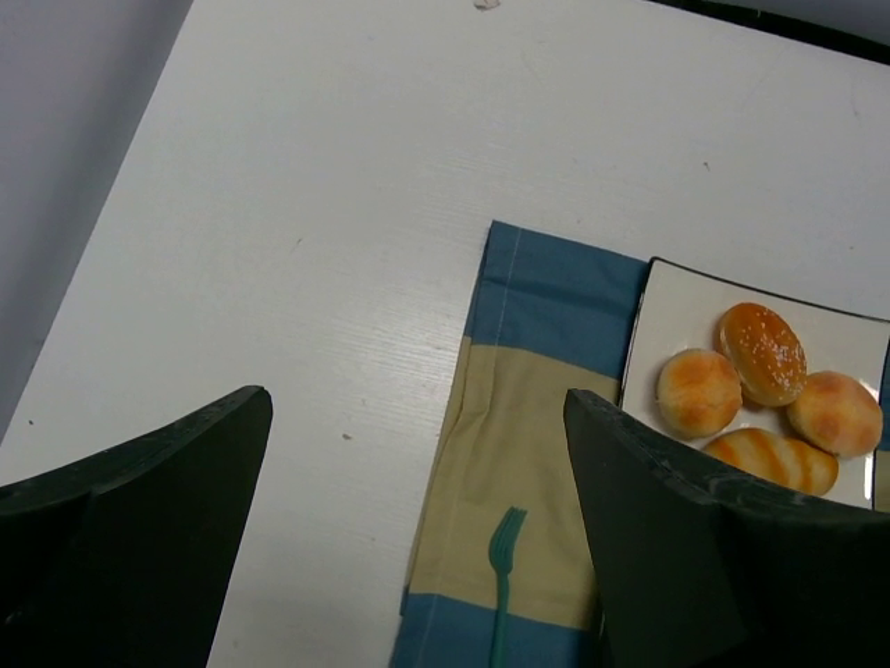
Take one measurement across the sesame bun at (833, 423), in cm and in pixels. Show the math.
Actual size ≈ 5.9 cm
Opposite edges: (819, 446), (860, 385)
Apparent size = √((860 - 819)² + (446 - 385)²) = 73 px
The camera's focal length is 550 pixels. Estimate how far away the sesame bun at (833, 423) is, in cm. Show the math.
Depth = focal length · actual size / apparent size = 550 · 5.9 / 73 = 44.5 cm
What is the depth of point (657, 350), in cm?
44.8
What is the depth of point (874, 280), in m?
0.492
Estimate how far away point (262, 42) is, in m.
0.509
